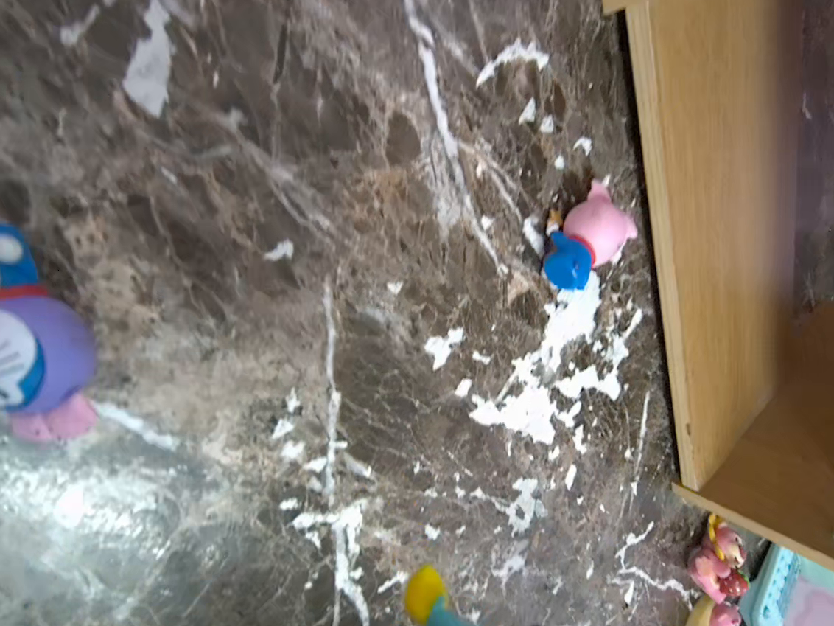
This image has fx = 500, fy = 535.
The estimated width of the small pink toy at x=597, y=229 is 27 mm.
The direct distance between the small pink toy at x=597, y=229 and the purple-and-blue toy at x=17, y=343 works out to 213 mm.
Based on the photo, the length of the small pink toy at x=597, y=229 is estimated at 44 mm.
